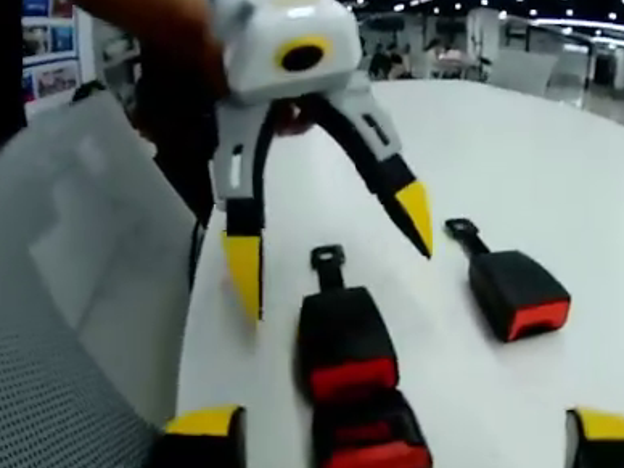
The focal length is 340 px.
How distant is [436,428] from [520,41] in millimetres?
6036

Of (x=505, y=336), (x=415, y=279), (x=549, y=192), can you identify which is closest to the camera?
(x=505, y=336)

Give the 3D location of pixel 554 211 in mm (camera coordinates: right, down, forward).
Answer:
(266, -31, 308)

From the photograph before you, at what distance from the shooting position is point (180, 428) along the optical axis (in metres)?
0.123

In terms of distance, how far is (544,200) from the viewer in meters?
0.333

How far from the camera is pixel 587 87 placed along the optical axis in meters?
3.721

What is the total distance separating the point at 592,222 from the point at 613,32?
5.870 meters

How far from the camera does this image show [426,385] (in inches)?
6.53

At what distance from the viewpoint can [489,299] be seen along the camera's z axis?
0.628ft

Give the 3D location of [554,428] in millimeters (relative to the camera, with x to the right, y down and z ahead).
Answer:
(120, 101, 120)

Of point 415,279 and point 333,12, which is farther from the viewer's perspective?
point 415,279

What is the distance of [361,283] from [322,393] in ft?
0.363

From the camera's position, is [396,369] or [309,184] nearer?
[396,369]

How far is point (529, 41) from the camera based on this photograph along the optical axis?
401.2cm

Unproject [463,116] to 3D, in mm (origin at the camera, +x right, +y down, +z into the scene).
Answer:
(357, -298, 738)

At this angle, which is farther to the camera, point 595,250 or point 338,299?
point 595,250

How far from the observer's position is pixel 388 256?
0.911 ft

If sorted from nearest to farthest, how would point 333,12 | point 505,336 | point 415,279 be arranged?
point 333,12, point 505,336, point 415,279

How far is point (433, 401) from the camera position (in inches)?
6.13

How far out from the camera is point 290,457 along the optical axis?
0.143m

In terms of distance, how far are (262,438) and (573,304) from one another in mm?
228

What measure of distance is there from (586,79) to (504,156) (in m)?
5.636

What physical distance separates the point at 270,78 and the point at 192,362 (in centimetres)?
18.0
